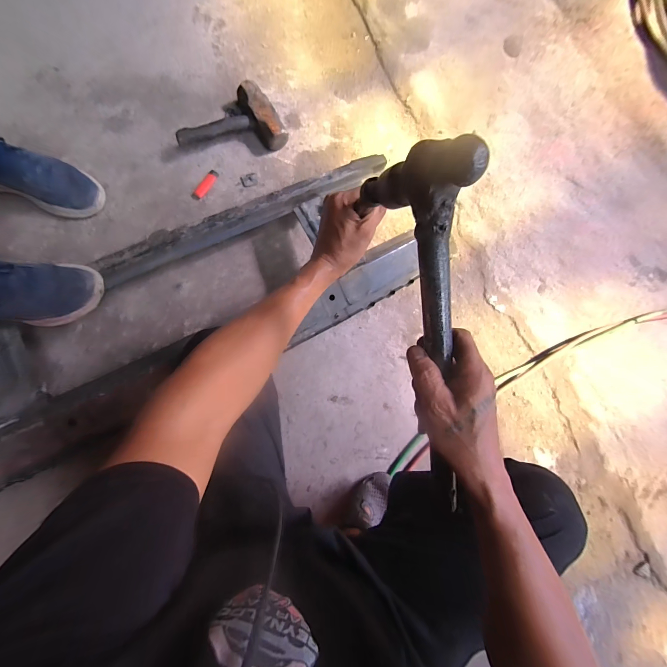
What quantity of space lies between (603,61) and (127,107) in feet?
4.10

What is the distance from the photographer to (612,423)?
0.82m

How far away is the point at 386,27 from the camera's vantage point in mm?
859

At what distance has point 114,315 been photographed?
698 millimetres

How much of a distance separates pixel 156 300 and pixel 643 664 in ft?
5.07

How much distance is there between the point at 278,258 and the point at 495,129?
0.70 metres

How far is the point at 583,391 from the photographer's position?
0.83 metres

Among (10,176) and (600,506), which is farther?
(600,506)

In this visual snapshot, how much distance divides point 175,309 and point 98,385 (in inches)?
8.90

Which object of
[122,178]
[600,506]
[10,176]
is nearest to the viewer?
[10,176]

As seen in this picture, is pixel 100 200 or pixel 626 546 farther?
pixel 626 546

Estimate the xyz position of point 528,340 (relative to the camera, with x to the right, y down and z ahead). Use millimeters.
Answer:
(538, 20, 832)

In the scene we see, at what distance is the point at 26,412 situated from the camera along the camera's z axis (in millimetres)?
562

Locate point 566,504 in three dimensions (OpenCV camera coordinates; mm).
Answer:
(322, 237, 417)

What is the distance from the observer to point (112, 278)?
0.65 metres

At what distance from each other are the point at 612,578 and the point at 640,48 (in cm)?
139.3

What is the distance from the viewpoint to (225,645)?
19.0 centimetres

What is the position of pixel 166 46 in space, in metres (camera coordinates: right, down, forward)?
(-0.428, -0.739, 0.774)

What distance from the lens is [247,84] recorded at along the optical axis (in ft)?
2.45

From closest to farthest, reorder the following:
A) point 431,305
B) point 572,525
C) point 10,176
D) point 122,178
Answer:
point 431,305 → point 572,525 → point 10,176 → point 122,178

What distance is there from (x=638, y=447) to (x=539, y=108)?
3.143ft

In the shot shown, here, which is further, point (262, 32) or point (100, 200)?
point (262, 32)

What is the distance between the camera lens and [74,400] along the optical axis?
556 mm
